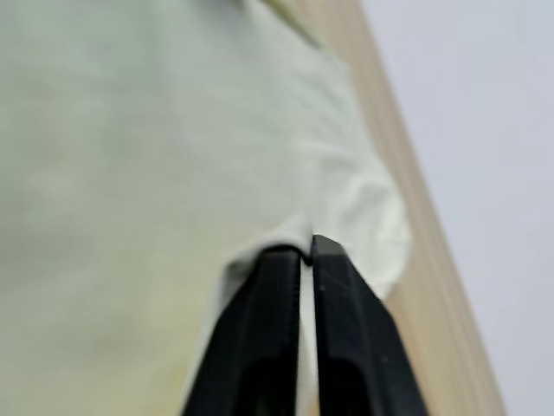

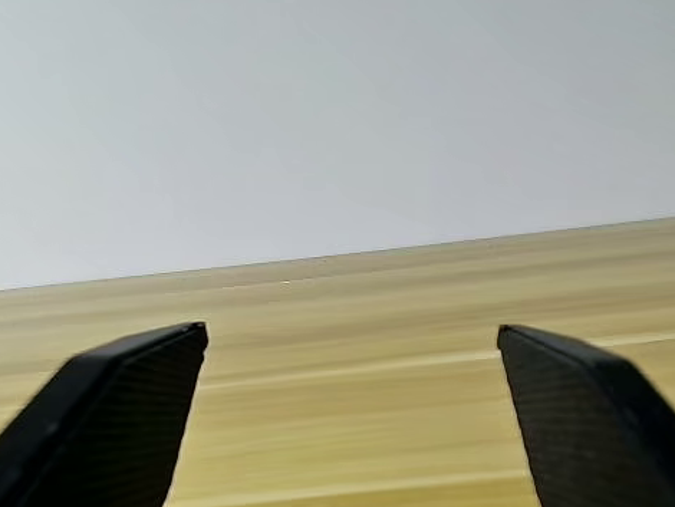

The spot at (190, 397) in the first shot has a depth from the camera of 5 cm.
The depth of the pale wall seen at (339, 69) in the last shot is 54 cm.
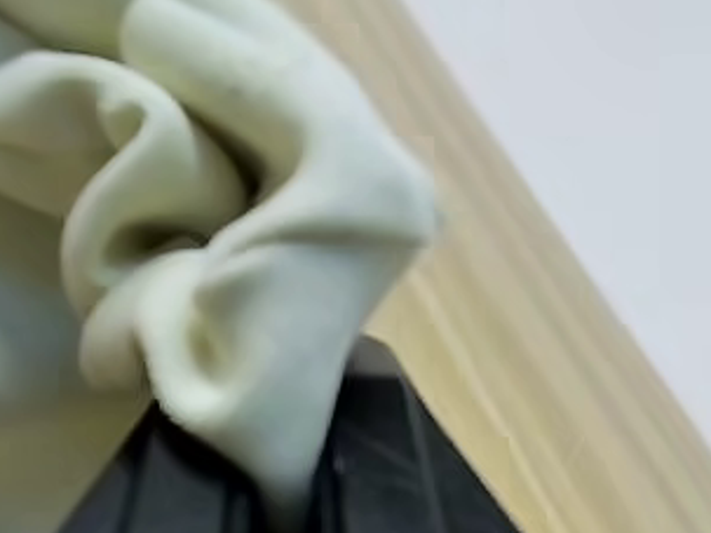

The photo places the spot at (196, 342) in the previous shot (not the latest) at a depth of 9 cm.
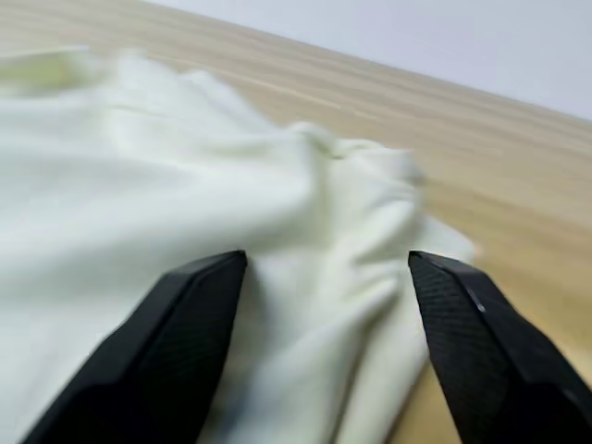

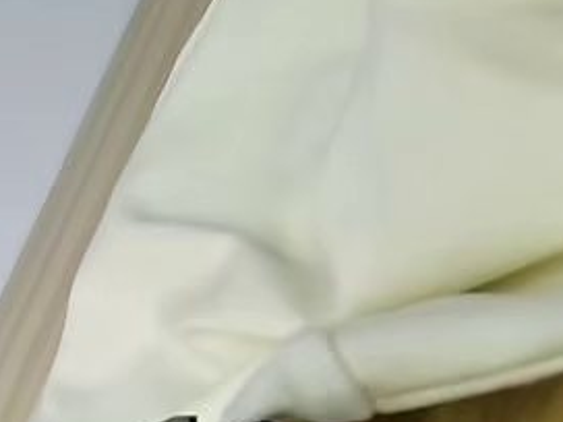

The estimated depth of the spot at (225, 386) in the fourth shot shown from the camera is 8 cm.
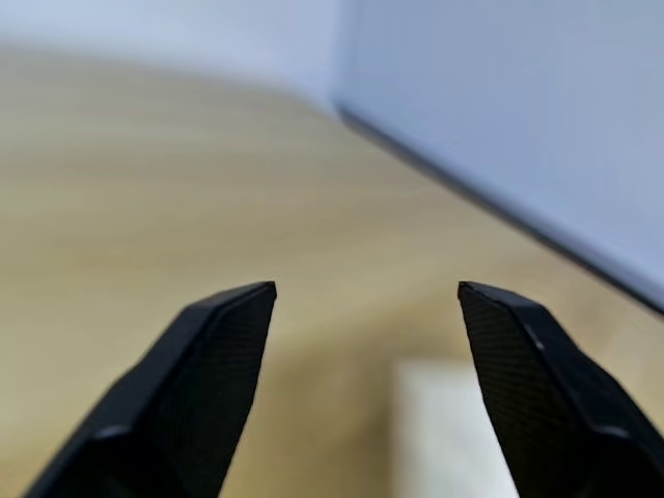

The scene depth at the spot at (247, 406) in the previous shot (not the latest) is 8 cm.
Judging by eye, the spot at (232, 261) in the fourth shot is 8 cm from the camera.
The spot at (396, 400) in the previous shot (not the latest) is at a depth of 9 cm.
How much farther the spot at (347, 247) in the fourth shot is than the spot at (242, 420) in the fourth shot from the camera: 4 cm.
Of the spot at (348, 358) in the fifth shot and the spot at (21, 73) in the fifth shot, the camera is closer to the spot at (348, 358) in the fifth shot.
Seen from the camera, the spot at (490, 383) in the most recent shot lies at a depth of 8 cm.
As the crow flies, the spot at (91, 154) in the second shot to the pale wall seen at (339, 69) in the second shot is 33 cm.
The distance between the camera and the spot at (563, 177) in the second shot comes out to 56 cm.
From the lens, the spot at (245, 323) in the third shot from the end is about 9 cm away.
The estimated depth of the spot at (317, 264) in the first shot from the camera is 7 cm.
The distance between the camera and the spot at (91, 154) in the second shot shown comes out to 57 cm.
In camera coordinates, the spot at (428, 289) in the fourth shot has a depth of 8 cm.
